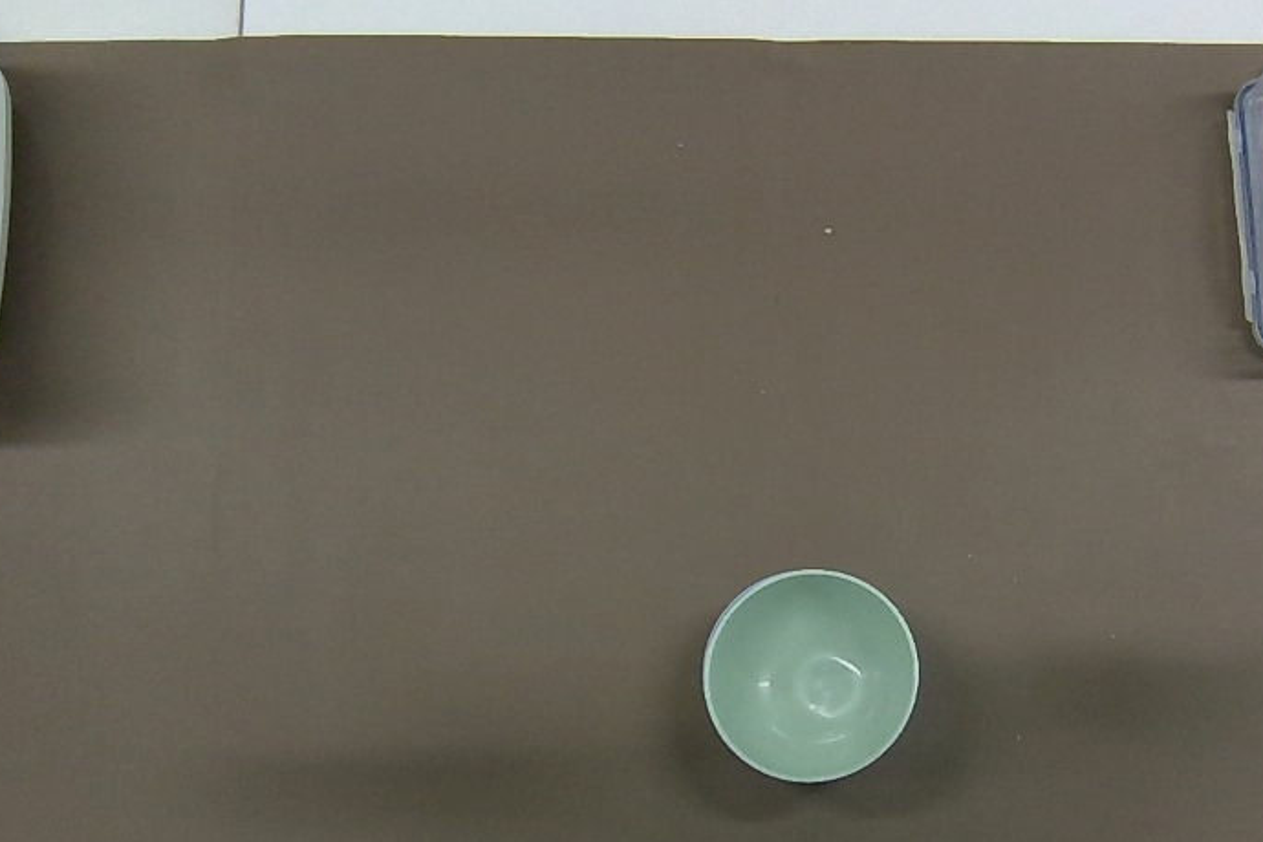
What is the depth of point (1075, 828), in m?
0.842
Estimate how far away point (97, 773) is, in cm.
84.1
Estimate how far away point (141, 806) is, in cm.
83.8
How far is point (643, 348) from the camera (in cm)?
87.6
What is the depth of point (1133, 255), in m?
0.884
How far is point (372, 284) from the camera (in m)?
0.883
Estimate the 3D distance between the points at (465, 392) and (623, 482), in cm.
12.8
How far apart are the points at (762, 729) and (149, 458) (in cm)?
46.6
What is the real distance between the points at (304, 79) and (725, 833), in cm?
60.8
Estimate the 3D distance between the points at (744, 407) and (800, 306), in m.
0.082
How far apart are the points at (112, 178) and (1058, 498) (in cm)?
70.5
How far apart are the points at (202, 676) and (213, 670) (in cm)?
0.8
